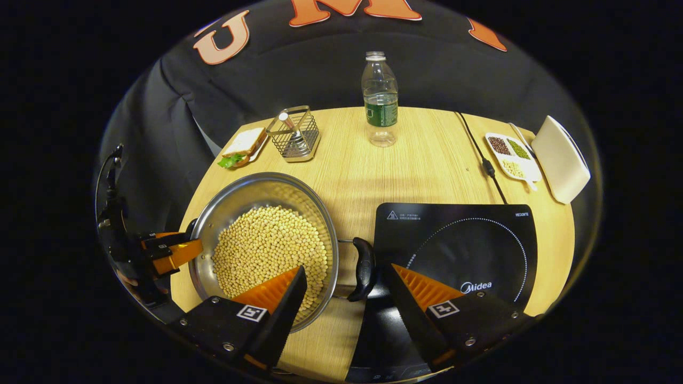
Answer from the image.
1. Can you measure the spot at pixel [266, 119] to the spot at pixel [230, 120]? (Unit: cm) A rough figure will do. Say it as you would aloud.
nineteen centimetres
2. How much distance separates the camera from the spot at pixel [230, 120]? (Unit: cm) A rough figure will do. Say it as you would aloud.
fifty-six centimetres
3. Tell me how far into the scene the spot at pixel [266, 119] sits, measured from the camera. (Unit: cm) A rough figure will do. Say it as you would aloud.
fifty-six centimetres
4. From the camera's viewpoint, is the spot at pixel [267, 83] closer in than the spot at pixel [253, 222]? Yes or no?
no
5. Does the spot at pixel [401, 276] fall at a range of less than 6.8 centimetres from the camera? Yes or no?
no
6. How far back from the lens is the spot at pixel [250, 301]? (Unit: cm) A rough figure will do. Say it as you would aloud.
eight centimetres
